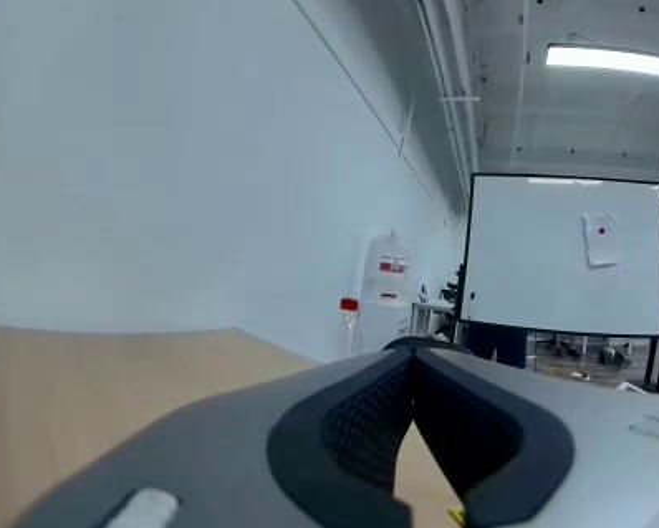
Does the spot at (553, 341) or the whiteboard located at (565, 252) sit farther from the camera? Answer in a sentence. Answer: Between the spot at (553, 341) and the whiteboard located at (565, 252), the greater distance from the camera belongs to the spot at (553, 341).
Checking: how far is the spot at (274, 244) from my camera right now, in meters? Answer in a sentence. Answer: Measured from the camera, the spot at (274, 244) is 1.03 m away.
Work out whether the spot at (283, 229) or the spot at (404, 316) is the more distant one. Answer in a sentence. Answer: Given the spot at (283, 229) and the spot at (404, 316), the farther one from the lens is the spot at (404, 316).
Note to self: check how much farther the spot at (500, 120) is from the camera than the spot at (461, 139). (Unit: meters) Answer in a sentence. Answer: In this image, the spot at (500, 120) is behind the spot at (461, 139) by roughly 0.41 m.
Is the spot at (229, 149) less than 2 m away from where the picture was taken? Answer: Yes.
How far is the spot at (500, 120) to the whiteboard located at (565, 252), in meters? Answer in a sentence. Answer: As the crow flies, the spot at (500, 120) to the whiteboard located at (565, 252) is 2.95 m.
